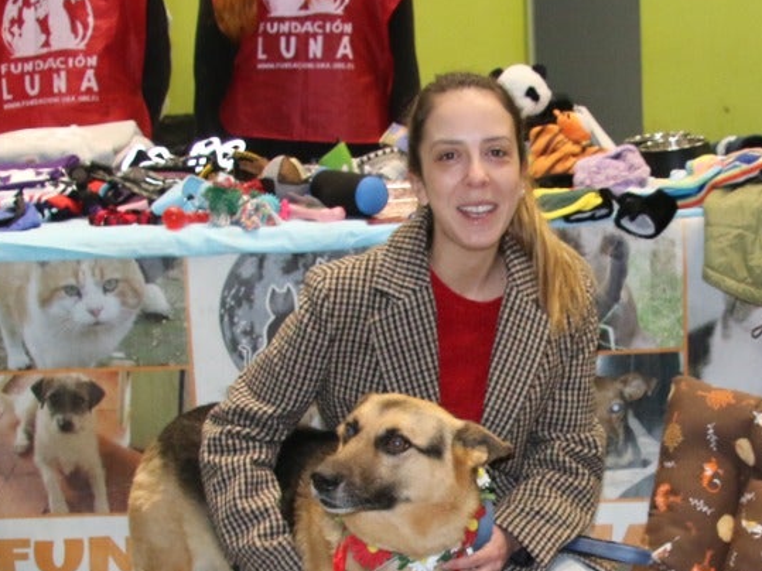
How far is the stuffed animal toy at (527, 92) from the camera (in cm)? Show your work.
Endpoints: (511, 65), (550, 121)
True size ~ 16.4 cm
Size in the image = sqrt((550 - 511)**2 + (121 - 65)**2) = 68 px
Focal length ~ 1590 px
Distance = focal length * true size / size in the image = 1590 * 16.4 / 68 = 383.5 cm
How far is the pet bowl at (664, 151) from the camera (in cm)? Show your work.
Endpoints: (624, 144), (713, 144)
True size ~ 21.4 cm
Size in the image = 713 - 624 = 89 px
Distance = focal length * true size / size in the image = 1590 * 21.4 / 89 = 382.3 cm
